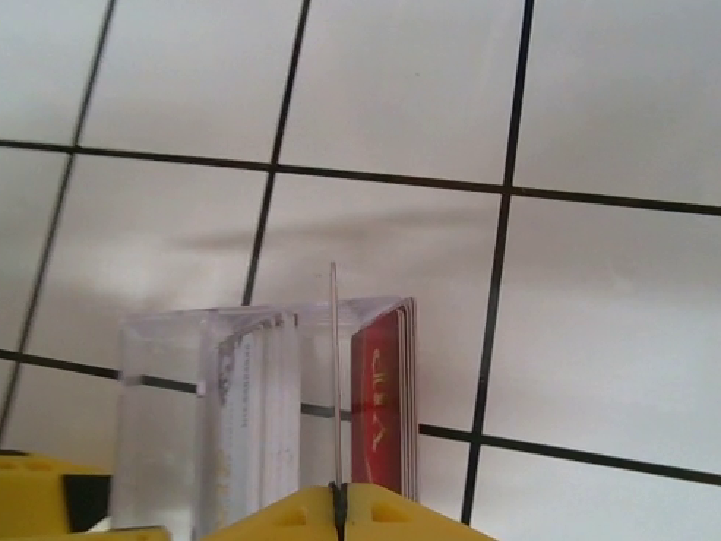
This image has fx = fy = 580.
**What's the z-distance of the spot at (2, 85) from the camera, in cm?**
28.4 centimeters

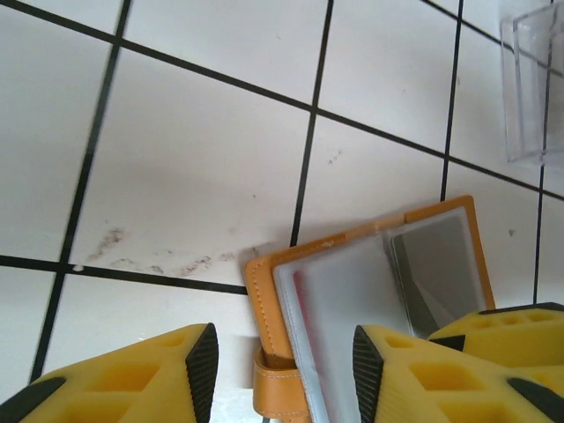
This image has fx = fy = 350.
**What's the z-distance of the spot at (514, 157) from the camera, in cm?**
25.4 centimeters

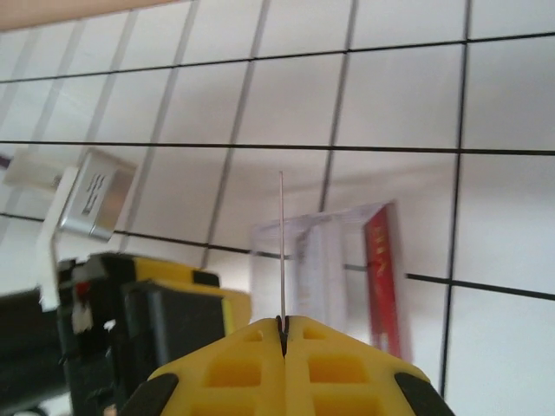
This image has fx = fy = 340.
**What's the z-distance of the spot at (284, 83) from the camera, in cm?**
33.5 centimeters

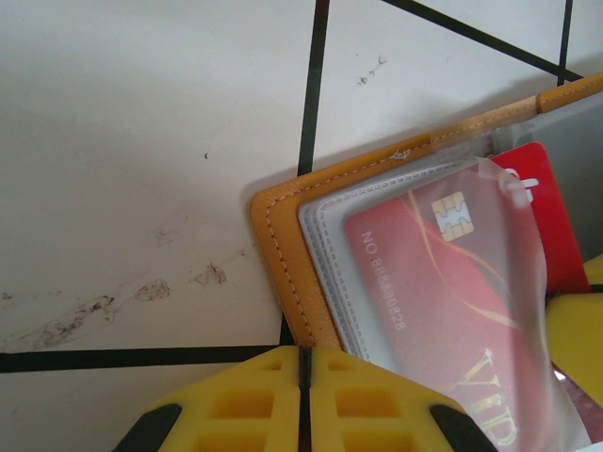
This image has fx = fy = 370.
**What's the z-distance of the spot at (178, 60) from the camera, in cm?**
8.3 centimeters

